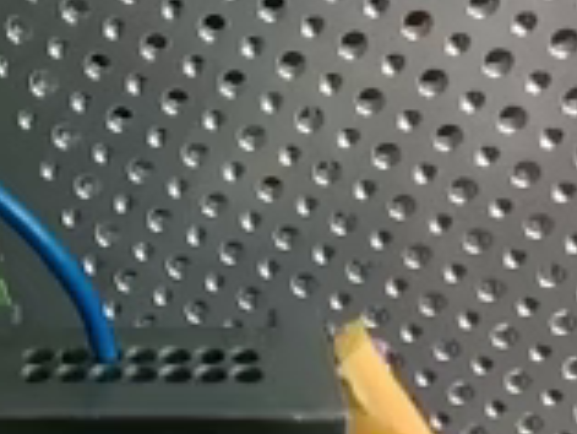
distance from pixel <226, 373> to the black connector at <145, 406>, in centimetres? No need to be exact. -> It's about 1 centimetre.
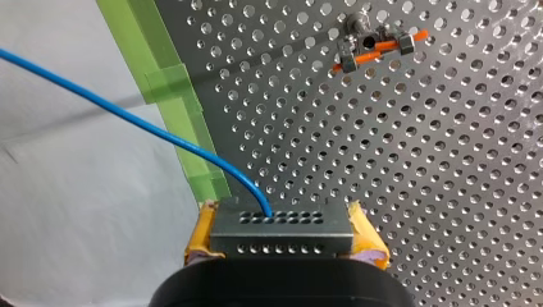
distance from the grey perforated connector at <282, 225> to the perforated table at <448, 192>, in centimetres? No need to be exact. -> It's about 29 centimetres.
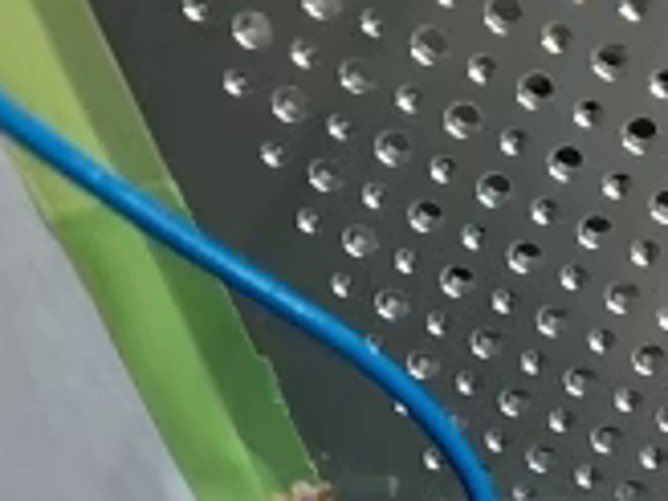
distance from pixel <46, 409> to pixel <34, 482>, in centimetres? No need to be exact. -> It's about 3 centimetres.
